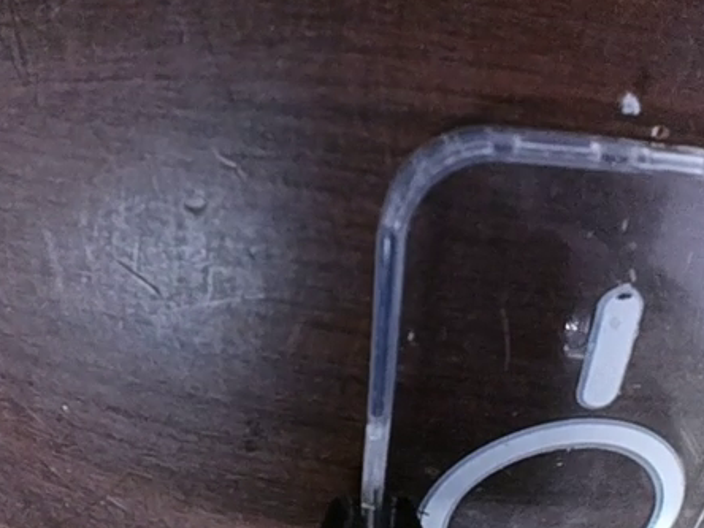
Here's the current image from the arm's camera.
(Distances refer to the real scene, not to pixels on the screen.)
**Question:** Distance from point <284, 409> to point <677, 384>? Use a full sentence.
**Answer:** Between point <677, 384> and point <284, 409>, the distance is 6.9cm.

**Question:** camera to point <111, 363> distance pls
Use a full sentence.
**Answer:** Point <111, 363> appears at a camera distance of 9.1cm.

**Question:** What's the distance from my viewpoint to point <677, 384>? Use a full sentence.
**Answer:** The scene depth at point <677, 384> is 8.1cm.

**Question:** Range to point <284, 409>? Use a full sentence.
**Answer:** The depth of point <284, 409> is 9.0cm.

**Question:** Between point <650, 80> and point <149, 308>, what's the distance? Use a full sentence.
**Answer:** The distance separating point <650, 80> and point <149, 308> is roughly 8.4cm.

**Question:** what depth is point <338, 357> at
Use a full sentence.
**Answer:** The camera sees point <338, 357> at a depth of 8.5cm.

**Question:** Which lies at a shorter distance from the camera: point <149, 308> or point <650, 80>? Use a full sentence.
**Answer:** The nearer to the camera, of point <149, 308> and point <650, 80>, is point <650, 80>.

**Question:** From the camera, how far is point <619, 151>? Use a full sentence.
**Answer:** The distance between the lens and point <619, 151> is 6.8cm.

